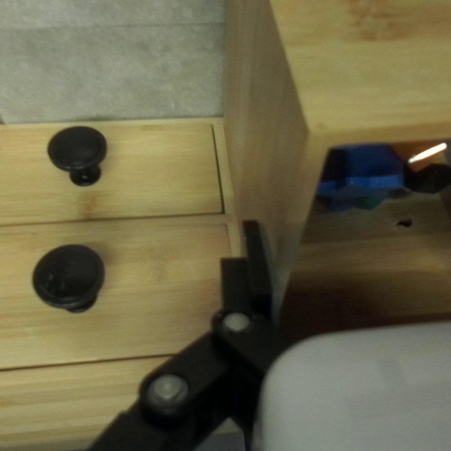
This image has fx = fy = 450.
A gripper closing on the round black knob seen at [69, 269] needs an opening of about 30 mm.
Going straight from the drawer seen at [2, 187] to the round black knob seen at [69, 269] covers 84 mm.
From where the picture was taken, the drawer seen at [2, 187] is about 252 mm away.
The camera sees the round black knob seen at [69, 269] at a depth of 203 mm.
